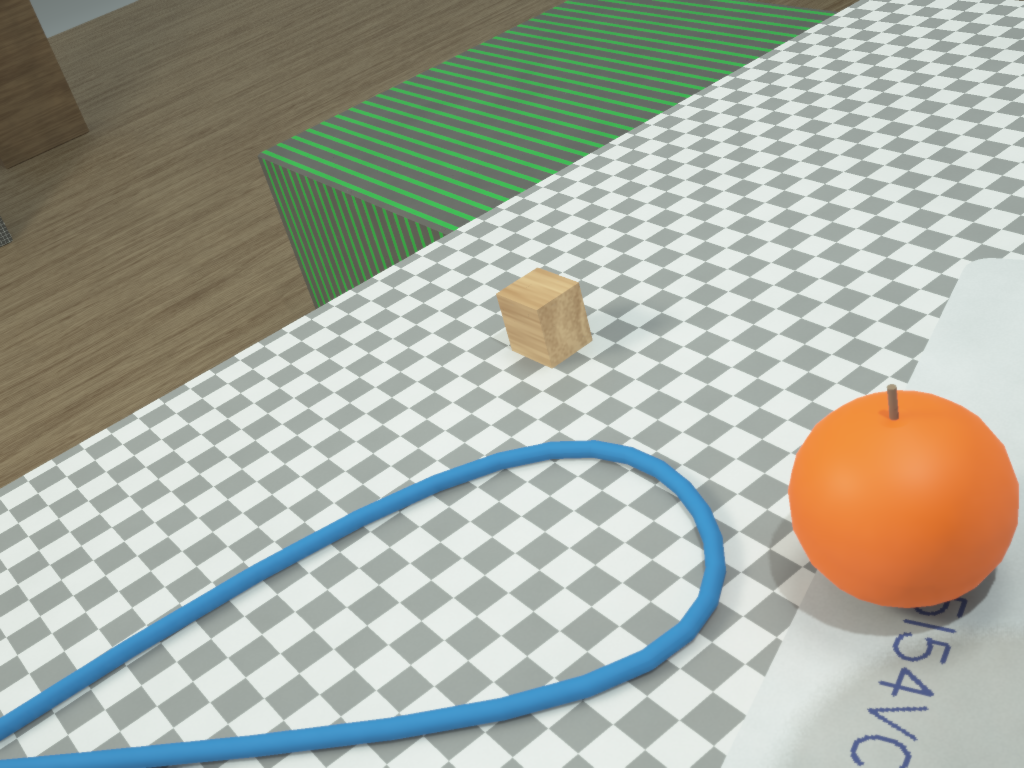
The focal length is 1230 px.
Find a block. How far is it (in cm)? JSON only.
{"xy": [545, 317], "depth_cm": 47.7}
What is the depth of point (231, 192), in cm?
272.5
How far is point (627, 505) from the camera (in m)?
0.410
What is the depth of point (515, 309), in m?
0.486
